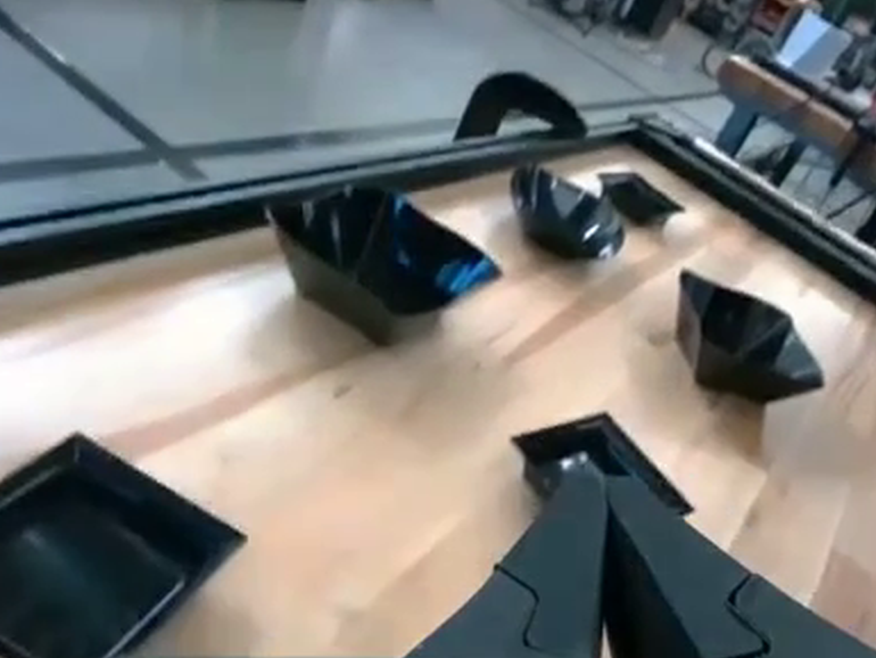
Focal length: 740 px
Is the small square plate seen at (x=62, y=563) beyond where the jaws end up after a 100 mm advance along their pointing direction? no
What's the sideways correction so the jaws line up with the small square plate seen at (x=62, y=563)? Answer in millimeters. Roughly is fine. left by 141
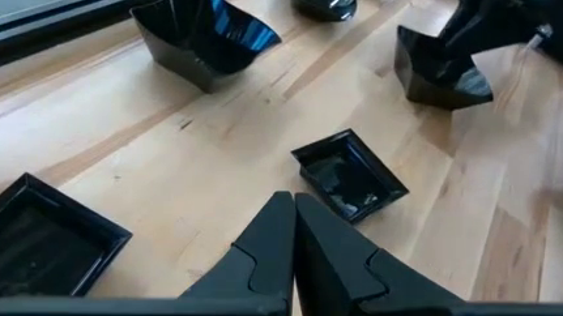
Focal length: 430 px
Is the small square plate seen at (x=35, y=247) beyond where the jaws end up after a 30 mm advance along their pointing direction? yes
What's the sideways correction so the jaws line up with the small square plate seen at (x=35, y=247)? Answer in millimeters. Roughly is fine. left by 113
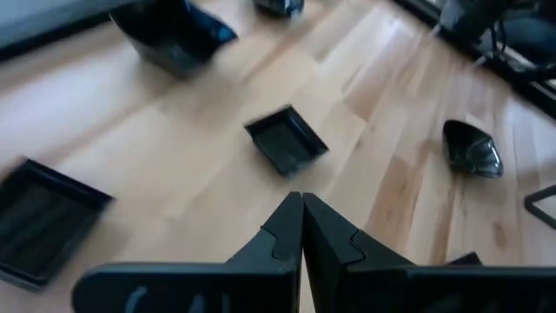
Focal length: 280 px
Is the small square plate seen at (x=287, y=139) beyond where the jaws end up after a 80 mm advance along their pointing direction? yes
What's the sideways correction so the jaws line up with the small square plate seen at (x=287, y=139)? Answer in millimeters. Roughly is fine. left by 4
